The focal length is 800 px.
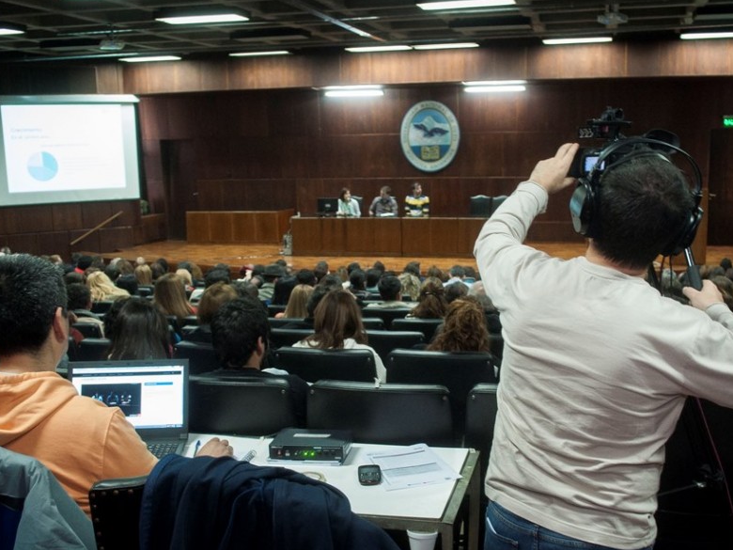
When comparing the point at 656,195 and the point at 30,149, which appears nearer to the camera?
the point at 656,195

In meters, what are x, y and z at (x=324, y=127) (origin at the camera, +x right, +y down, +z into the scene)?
(-0.76, -2.72, 14.85)

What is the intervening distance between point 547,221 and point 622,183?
488 inches

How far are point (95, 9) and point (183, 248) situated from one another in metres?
5.98

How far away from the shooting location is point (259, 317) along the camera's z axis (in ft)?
10.7

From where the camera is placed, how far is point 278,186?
1532 cm

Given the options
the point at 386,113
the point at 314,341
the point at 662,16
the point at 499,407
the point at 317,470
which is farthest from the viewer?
the point at 386,113

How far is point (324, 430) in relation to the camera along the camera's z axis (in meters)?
2.94

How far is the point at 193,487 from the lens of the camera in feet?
4.99

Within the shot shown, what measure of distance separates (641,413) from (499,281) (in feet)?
1.25

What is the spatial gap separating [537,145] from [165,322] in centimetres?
1097

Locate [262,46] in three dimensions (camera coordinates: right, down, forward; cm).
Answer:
(-153, -339, 1206)

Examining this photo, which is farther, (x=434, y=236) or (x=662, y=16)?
(x=434, y=236)

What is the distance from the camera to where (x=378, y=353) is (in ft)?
14.9

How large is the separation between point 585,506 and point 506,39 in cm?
1100

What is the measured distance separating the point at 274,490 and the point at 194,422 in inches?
67.2

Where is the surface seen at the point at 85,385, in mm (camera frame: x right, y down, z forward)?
(-1029, 408, 2991)

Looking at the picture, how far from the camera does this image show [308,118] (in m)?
14.9

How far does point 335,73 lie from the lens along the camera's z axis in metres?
12.8

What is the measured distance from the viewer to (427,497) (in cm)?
231

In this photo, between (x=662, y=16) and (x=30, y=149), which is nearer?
(x=662, y=16)

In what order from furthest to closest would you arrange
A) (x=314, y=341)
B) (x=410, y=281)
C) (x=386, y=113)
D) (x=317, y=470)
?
1. (x=386, y=113)
2. (x=410, y=281)
3. (x=314, y=341)
4. (x=317, y=470)

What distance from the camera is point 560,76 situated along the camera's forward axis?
38.4ft
